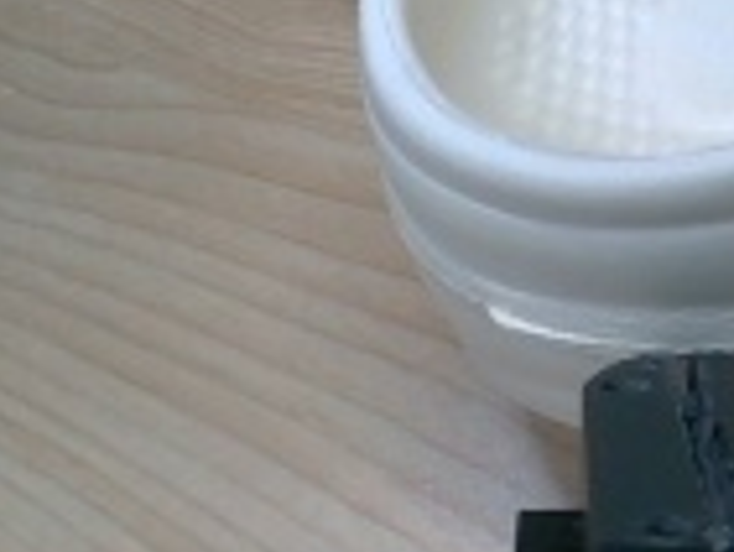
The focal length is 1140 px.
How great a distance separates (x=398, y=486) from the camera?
0.163 meters

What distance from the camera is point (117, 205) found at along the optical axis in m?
0.224

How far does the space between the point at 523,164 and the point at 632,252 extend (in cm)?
1.2

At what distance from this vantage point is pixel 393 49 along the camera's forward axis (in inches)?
4.67

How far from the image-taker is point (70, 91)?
251 mm

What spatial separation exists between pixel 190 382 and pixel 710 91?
0.097 meters

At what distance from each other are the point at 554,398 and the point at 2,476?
4.23 inches

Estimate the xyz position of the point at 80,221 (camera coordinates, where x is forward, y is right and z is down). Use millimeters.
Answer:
(226, -51, -9)

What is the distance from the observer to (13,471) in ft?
0.645

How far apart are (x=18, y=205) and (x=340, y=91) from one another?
0.067m

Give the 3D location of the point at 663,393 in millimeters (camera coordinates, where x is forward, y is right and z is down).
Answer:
(93, 25, 10)

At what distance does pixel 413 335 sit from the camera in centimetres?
17.7

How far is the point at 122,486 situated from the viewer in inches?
7.28

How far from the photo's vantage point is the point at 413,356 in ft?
0.575

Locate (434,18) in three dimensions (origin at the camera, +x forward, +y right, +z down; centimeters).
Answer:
(13.3, 0.8, -2.9)

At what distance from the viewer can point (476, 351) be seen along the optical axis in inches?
5.30

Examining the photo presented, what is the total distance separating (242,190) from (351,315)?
0.040 metres

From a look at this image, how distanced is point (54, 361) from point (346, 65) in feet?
0.244
